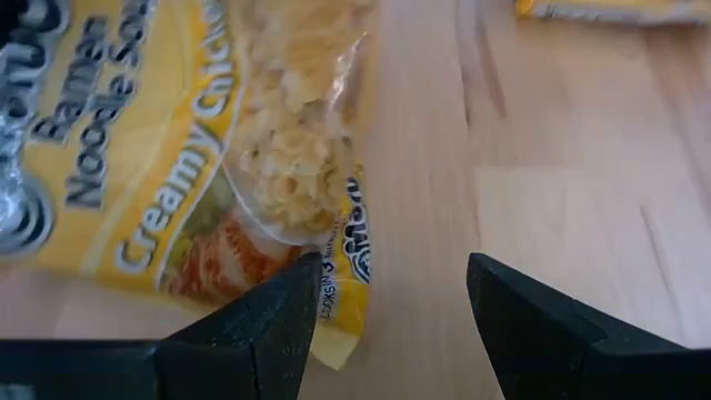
The yellow noodle packet @ <167, 145>: how far above or below the gripper axis, as the wrist camera sees it?
A) up 36 mm
B) down 36 mm
A)
How far ahead of your fingertips is the yellow noodle packet @ <167, 145>, counting only the way the gripper faces?
5 mm
